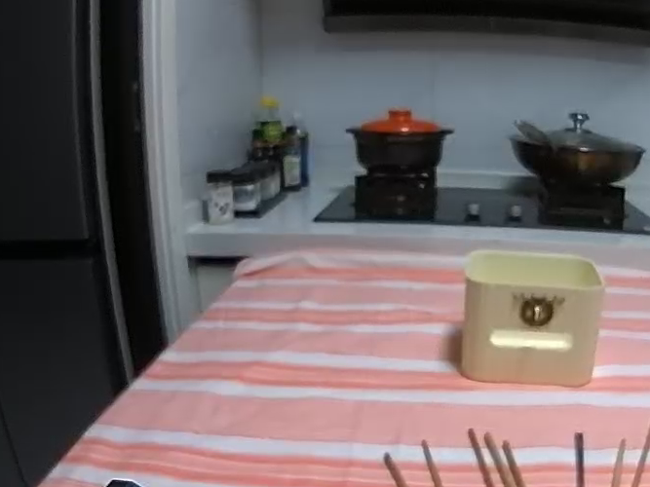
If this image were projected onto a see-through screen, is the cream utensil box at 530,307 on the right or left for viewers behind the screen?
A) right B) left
B
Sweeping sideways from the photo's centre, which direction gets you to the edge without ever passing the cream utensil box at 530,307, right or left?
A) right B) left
B
